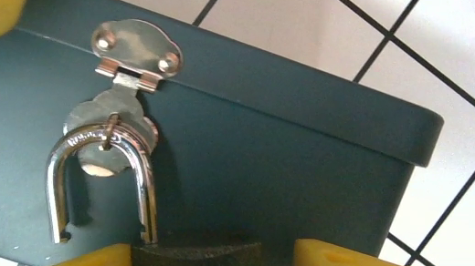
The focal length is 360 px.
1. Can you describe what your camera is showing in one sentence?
An open padlock with a shiny shackle is in front of the metal hasp on a dark box, with yellow fingertips at the edge of the view and a tiled surface behind.
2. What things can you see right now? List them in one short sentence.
I can see a dark box, a metal hasp, an open padlock, yellow gripper fingers and pale tiles.
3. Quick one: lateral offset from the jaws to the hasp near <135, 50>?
Left 1.9 cm.
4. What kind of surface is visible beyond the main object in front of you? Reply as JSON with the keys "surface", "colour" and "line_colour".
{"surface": "tiles", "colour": "off-white", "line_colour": "black"}
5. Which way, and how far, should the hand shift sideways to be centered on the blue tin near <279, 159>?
Right 1.7 cm.
